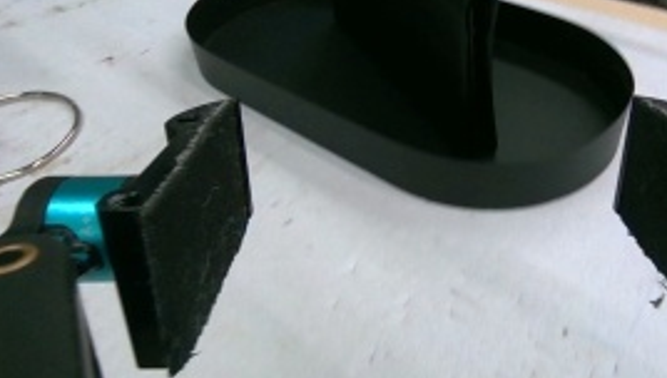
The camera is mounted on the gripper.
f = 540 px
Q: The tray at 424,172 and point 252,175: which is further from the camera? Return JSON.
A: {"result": "point 252,175"}
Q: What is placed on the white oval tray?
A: The oval tray is black, not white; a black object stands in it.
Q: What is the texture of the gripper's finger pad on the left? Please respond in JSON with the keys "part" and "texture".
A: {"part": "left finger pad", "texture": "rough, with frayed edges"}
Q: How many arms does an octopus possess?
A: An octopus possesses eight arms.
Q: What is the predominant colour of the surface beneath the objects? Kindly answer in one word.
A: White
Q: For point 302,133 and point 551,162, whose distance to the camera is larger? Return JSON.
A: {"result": "point 302,133"}
